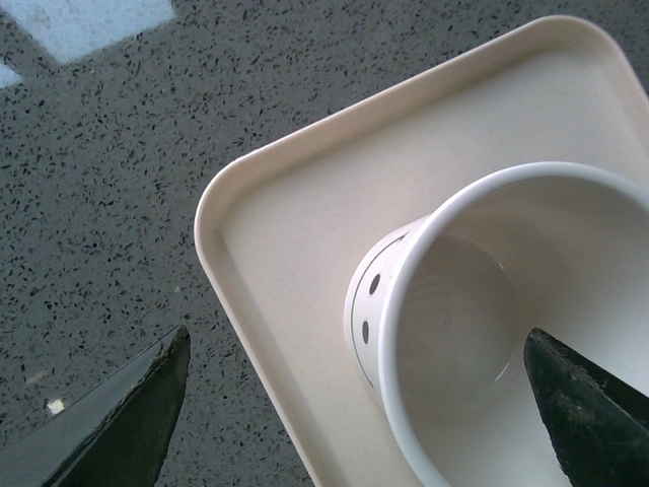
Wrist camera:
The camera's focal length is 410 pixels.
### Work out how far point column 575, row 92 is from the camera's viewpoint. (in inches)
That's 8.1 in.

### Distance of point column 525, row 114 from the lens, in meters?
I'd estimate 0.200 m.

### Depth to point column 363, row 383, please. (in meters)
Maybe 0.179 m.

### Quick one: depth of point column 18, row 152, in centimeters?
17.2 cm, roughly.

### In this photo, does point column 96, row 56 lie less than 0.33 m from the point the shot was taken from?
Yep

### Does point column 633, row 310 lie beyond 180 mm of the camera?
Nope

